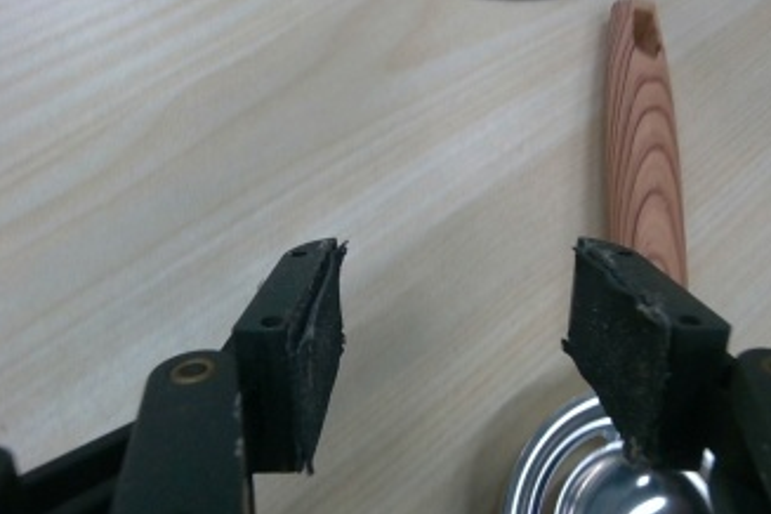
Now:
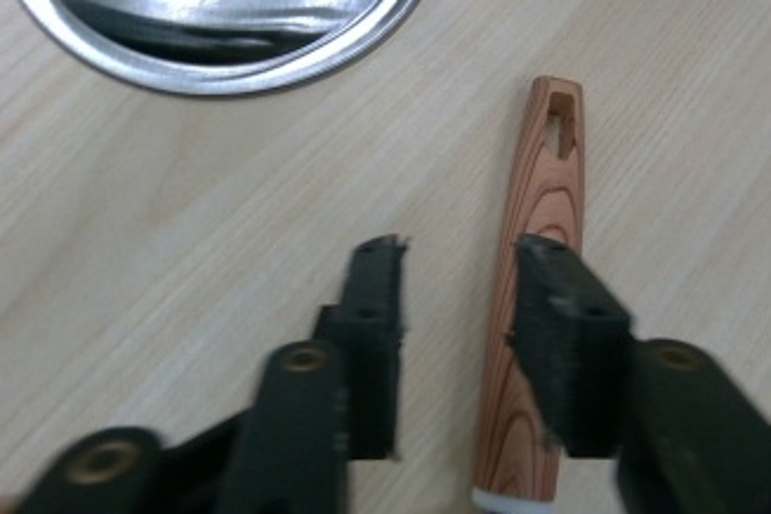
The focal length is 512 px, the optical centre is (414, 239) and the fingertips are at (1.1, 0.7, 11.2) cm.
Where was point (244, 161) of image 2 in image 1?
[474, 42]
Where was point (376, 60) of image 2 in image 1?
out of view
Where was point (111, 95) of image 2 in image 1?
out of view
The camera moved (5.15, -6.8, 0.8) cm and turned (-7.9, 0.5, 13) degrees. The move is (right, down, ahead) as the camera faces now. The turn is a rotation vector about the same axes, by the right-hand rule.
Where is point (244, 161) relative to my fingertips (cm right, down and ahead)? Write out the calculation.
Match in image 1: (474, 42)
Lens distortion: small
Without the rotation = (474, 42) rotated by (7.9, -0.5, -13) degrees = (416, -52)
Shift in y = -52 − 161 = -213 px
Pixels from centre = -52 − 239 = -291 px
Depth = (focal length × move down − pixels from centre × move ahead) ÷ shift = (512 × (-6.8) − (-291) × 0.8) ÷ (-213) = (-3481.6 − (-232.8)) ÷ (-213) = -3248.8 ÷ (-213) = 15.3 cm
Right of the camera = (x − centre x) × depth ÷ focal length = (244 − 414) × 15.3 ÷ 512 = -5.1 cm
Down from the camera = (y − centre y) × depth ÷ focal length = (161 − 239) × 15.3 ÷ 512 = -2.3 cm
From the fingertips = (right, down, depth) − fingertips = (-5.1, -2.3, 15.3) − (1.1, 0.7, 11.2) = (-6.2, -3.0, 4.1) cm
Between the fingers? no
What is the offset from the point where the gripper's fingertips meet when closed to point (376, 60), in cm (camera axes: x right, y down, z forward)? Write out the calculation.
Match in image 1: out of view, so can't triangulate
Estimated depth ≈ 16.2 cm
Right of the camera = (x − centre x) × depth ÷ focal length = (376 − 414) × 16.2 ÷ 512 = -1.2 cm
Down from the camera = (y − centre y) × depth ÷ focal length = (60 − 239) × 16.2 ÷ 512 = -5.7 cm
From the fingertips = (right, down, depth) − fingertips = (-1.2, -5.7, 16.2) − (1.1, 0.7, 11.2) = (-2.3, -6.4, 5.0) cm
Between the fingers? no
